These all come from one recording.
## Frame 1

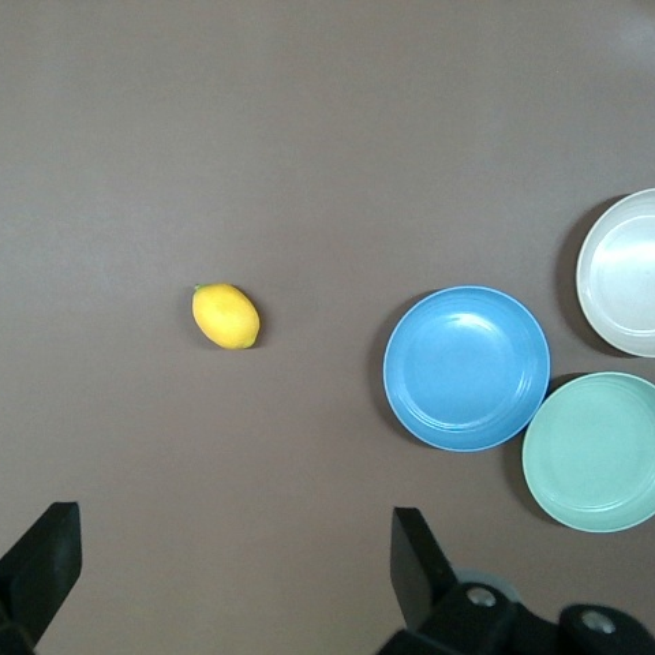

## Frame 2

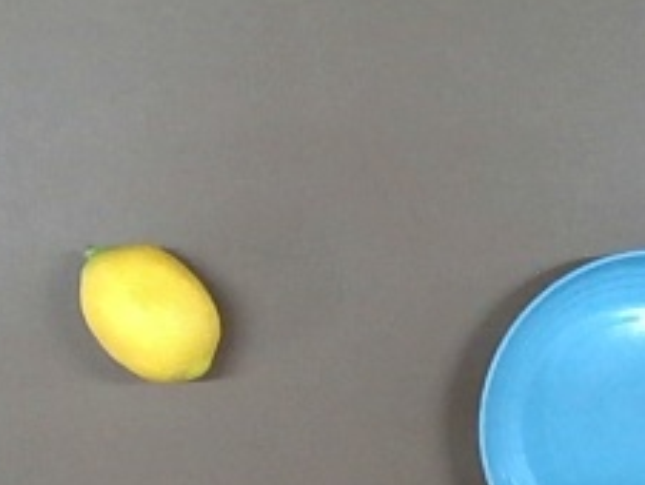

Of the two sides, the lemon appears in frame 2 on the left.
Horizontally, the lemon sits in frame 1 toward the left.
